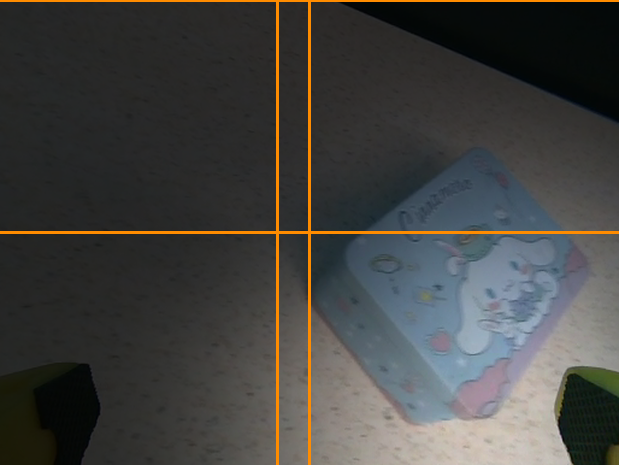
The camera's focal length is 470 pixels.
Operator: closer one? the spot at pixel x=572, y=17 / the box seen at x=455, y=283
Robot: The box seen at x=455, y=283
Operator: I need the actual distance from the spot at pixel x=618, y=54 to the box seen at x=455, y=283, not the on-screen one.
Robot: 44.7 cm
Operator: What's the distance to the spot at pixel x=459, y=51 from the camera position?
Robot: 57.4 cm
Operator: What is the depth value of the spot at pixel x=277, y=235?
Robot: 35.9 cm
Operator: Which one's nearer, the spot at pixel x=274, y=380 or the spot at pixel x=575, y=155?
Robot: The spot at pixel x=274, y=380
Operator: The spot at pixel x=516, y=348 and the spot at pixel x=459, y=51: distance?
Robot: 41.5 cm
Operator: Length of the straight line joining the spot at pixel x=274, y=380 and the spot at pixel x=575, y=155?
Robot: 44.8 cm
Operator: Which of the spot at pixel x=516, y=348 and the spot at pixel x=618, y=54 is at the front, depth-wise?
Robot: The spot at pixel x=516, y=348
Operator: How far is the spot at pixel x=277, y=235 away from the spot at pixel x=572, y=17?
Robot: 43.6 cm
